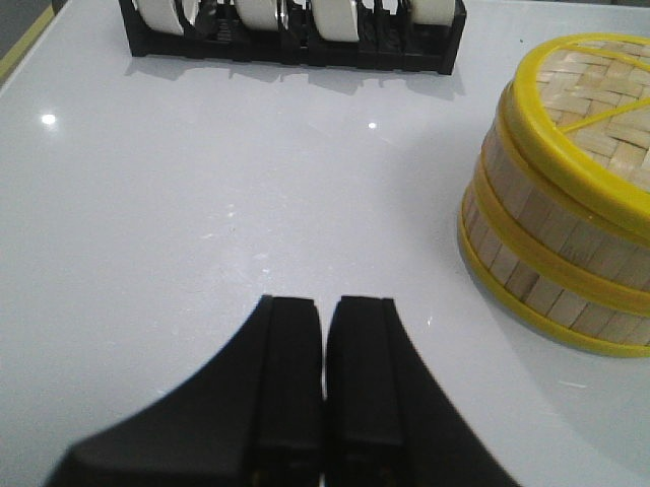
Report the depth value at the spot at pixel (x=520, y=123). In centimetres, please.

~33.5 cm

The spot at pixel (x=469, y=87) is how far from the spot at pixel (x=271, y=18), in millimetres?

~256 mm

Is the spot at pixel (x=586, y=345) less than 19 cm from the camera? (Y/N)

N

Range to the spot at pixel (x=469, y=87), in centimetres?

~61.8 cm

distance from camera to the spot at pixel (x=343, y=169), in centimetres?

~50.2 cm

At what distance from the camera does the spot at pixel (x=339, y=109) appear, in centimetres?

~57.3 cm

